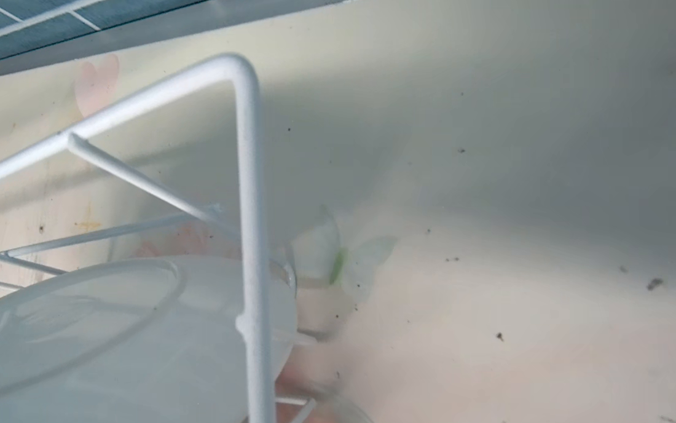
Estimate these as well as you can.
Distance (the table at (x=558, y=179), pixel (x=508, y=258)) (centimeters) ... 3.0
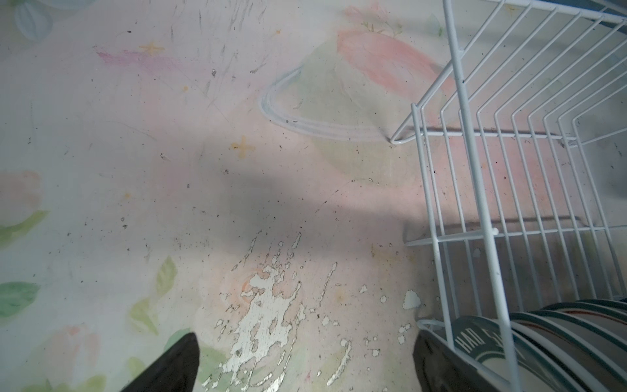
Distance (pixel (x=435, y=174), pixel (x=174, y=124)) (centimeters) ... 29.2
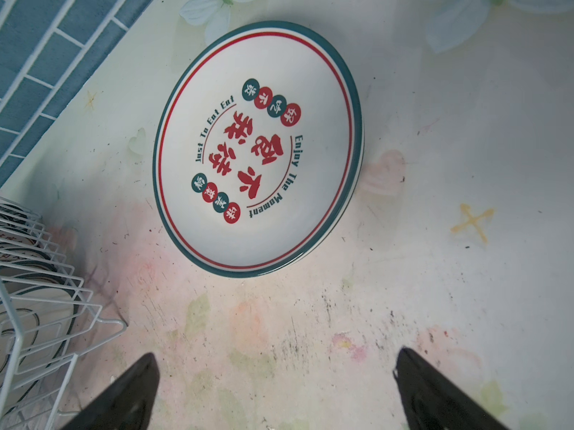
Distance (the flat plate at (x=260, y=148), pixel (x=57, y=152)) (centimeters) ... 39.2
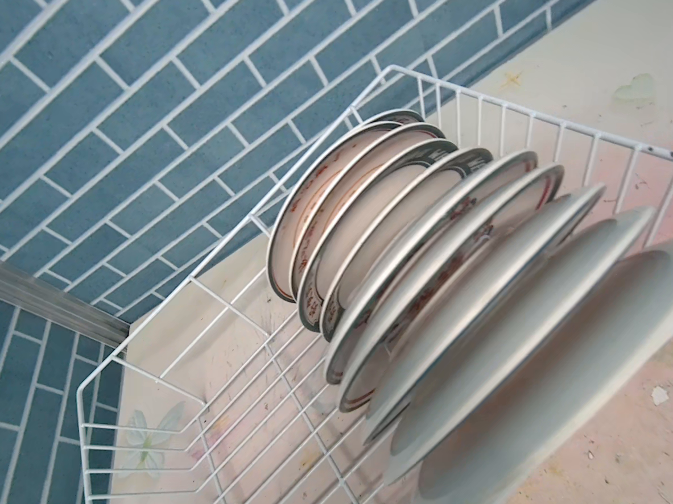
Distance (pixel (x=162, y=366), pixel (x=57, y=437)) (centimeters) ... 15.0
